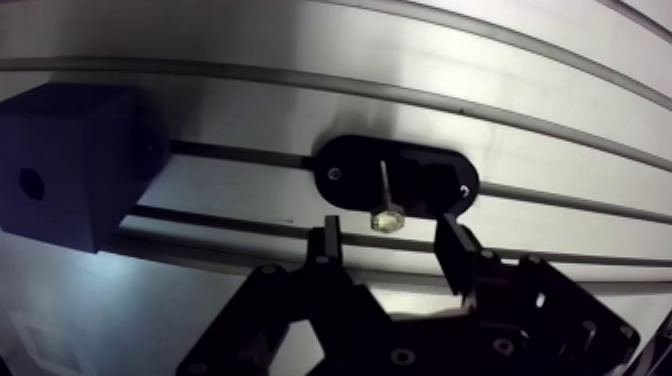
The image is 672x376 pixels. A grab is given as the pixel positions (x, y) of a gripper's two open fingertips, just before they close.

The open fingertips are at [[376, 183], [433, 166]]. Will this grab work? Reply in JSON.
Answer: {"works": false, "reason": "finger_hits_object"}

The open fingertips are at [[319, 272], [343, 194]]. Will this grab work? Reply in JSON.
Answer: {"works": false, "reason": "finger_hits_object"}

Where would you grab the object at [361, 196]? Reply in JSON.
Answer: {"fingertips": [[337, 212], [479, 153]]}

